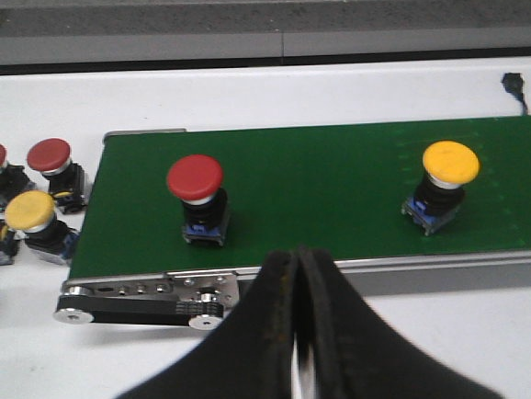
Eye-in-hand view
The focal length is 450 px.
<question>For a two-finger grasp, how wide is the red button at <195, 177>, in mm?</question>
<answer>About 38 millimetres, judging by the image.</answer>
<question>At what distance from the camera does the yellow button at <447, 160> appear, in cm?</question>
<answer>It's 32.2 centimetres away.</answer>
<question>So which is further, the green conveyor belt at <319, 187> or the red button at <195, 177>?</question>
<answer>It's the green conveyor belt.</answer>
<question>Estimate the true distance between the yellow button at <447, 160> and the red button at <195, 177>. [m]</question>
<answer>Roughly 0.179 metres in a straight line.</answer>
